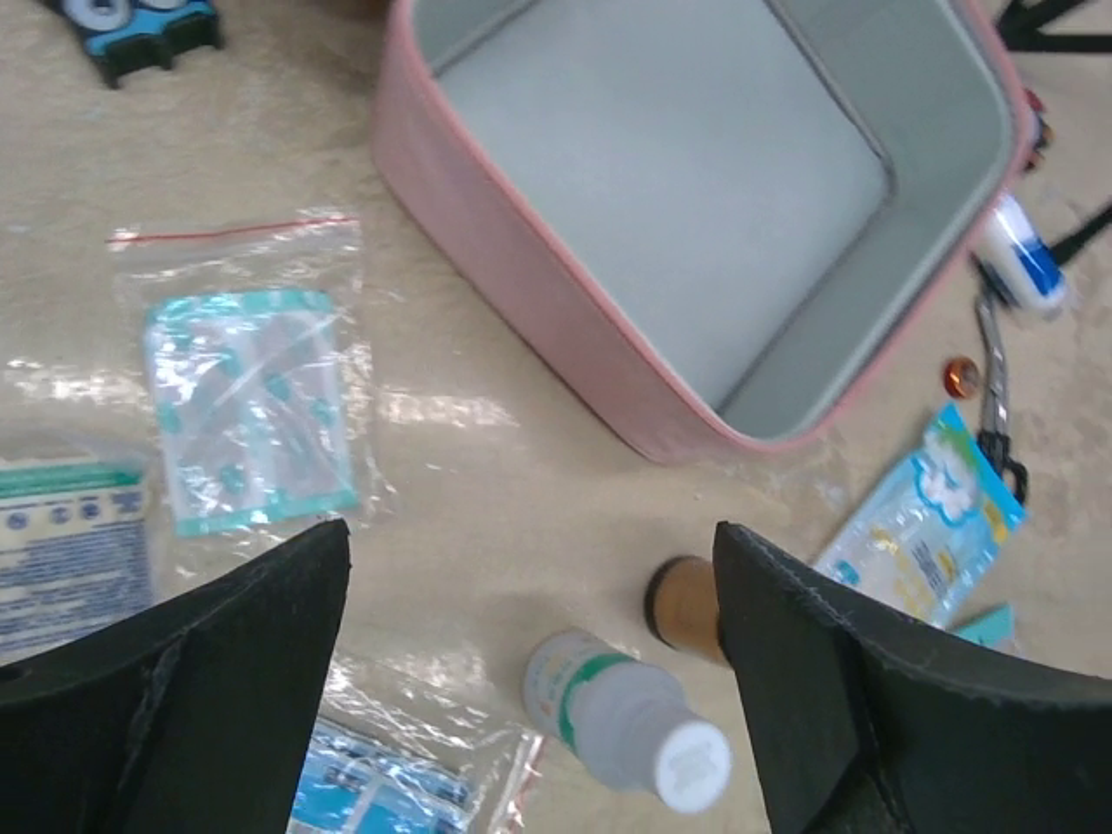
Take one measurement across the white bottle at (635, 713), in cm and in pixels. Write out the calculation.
Actual size: about 4.3 cm
Opposite edges: (588, 768), (669, 675)
Size in the image = sqrt((669 - 588)^2 + (768 - 675)^2) = 123 px
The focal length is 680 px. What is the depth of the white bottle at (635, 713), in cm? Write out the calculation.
Distance from the camera = focal length * actual size / size in the image = 680 * 4.3 / 123 = 23.8 cm
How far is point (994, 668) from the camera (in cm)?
7.1
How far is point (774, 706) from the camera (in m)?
0.103
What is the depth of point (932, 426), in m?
0.391
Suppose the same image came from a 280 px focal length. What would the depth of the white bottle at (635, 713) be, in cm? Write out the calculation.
Distance from the camera = focal length * actual size / size in the image = 280 * 4.3 / 123 = 9.8 cm
